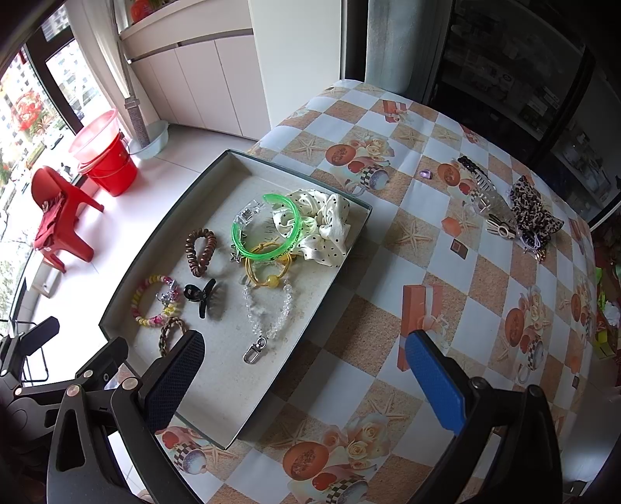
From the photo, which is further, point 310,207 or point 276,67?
point 276,67

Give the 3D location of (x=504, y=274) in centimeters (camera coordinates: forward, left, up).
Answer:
(24.4, -27.6, -1.4)

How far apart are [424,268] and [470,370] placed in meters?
0.14

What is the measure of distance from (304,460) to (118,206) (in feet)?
4.98

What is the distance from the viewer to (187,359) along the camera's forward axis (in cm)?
8.8

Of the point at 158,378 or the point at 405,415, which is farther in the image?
the point at 405,415

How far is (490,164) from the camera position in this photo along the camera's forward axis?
32.3cm

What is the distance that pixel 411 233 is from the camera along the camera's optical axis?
27.5cm

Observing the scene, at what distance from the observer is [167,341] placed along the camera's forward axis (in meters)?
0.23

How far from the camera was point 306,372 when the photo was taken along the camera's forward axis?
0.22 meters

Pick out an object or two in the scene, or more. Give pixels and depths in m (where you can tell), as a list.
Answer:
- brown coil tie (201, 252)
- green bangle (266, 233)
- tray (131, 274): 0.234 m
- checkered tablecloth (446, 248): 0.263 m
- pastel coil bracelet (155, 301)
- dotted scrunchie (330, 225): 0.224 m

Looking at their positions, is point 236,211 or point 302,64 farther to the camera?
point 302,64

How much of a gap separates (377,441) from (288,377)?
0.390ft

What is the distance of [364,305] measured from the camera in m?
0.24

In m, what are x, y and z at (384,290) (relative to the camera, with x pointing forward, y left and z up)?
(0.249, -0.087, -0.028)

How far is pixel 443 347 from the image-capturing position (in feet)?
0.72

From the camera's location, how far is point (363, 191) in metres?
0.30

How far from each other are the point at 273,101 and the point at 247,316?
2.281ft
